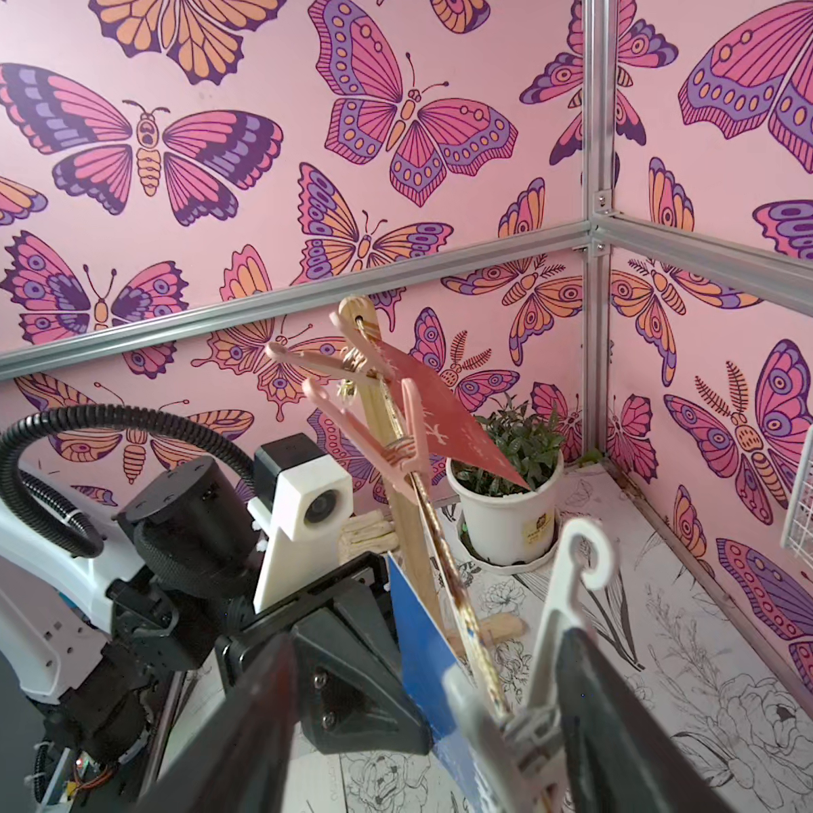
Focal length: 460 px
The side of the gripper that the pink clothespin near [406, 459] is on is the left.
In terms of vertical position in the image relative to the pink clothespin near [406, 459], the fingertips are further down.
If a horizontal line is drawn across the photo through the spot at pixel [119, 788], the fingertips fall above it.
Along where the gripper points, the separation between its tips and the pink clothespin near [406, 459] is 119 mm.
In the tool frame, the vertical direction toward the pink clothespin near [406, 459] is down.
